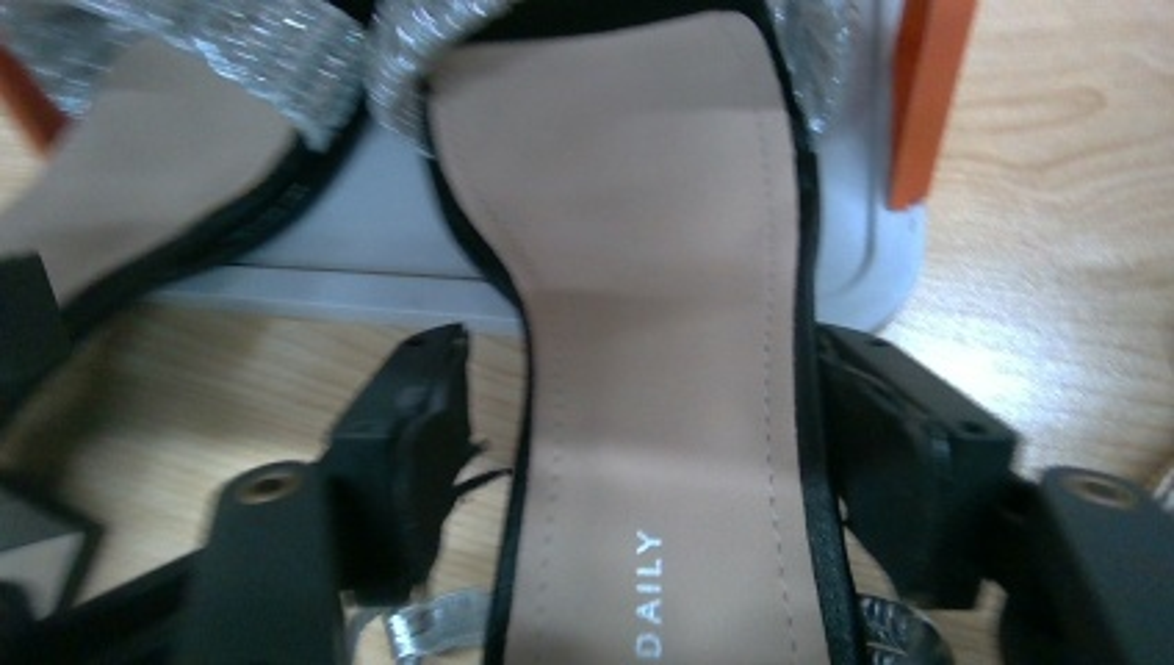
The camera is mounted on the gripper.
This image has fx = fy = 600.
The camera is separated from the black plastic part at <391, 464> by 82 mm.
